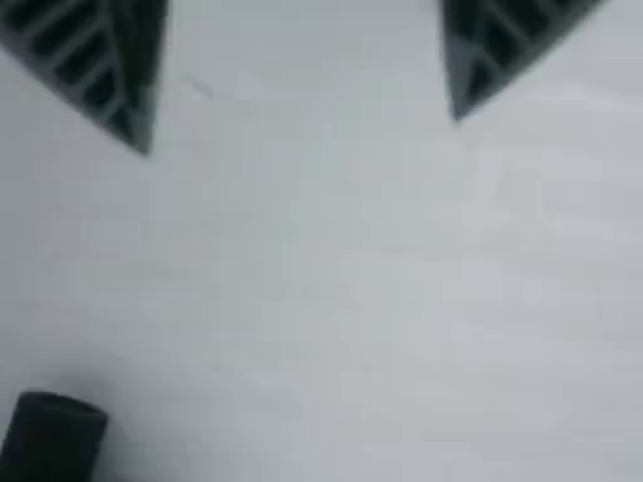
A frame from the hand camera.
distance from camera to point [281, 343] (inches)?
The depth is 9.7 in.
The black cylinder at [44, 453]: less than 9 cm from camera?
no
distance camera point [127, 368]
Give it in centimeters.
Looks like 25.5 cm.
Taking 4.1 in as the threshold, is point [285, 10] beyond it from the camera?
yes
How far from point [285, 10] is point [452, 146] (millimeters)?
Roughly 91 mm.
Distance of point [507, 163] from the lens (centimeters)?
Its depth is about 22.9 cm.
